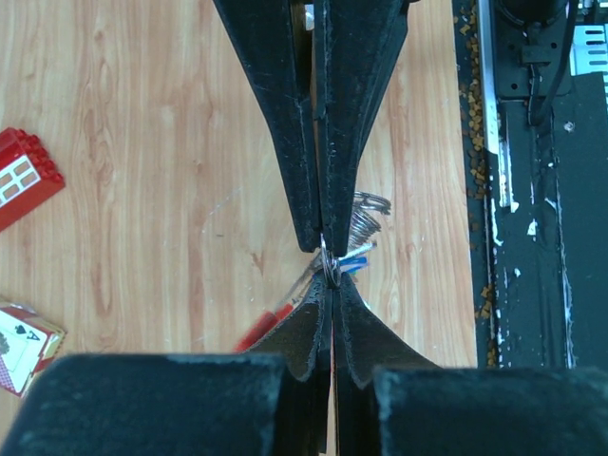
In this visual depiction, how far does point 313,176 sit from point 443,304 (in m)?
0.32

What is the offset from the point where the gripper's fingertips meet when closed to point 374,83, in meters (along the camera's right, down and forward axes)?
(0.004, -0.049, -0.064)

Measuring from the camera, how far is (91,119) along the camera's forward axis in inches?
17.40

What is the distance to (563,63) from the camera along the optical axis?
0.36 meters

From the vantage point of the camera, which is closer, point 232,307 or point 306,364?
point 306,364

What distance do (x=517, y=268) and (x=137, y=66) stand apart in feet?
1.42

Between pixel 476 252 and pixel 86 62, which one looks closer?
pixel 476 252

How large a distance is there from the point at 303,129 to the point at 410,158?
325 millimetres

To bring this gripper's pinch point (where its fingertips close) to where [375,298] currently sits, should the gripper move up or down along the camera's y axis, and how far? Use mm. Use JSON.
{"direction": "down", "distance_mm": 48}

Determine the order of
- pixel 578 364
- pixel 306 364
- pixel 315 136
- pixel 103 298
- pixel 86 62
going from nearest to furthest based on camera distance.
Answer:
pixel 306 364 < pixel 315 136 < pixel 578 364 < pixel 103 298 < pixel 86 62

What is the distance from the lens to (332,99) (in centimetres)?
8.7

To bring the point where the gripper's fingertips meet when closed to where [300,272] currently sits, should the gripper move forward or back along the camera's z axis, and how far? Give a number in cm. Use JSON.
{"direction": "forward", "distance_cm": 24.9}

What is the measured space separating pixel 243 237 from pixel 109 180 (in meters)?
0.15

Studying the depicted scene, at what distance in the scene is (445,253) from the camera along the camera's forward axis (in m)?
0.38

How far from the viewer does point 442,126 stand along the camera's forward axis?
39.4 centimetres

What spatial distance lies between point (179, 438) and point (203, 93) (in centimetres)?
43.6

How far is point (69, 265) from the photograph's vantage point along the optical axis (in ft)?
1.41

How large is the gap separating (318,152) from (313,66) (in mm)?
19

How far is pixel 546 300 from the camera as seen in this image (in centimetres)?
36.5

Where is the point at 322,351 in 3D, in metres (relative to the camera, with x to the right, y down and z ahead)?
(0.004, 0.025, 0.082)

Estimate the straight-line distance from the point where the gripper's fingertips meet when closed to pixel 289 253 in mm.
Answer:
254

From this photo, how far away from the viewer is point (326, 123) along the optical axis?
90 mm

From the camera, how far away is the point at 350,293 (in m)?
0.12

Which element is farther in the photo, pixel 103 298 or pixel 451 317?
pixel 103 298

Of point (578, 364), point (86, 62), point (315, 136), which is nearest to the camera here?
point (315, 136)

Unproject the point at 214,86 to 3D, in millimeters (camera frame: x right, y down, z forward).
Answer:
(-91, -144, 428)

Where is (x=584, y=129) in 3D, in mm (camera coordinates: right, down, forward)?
(270, -95, 372)
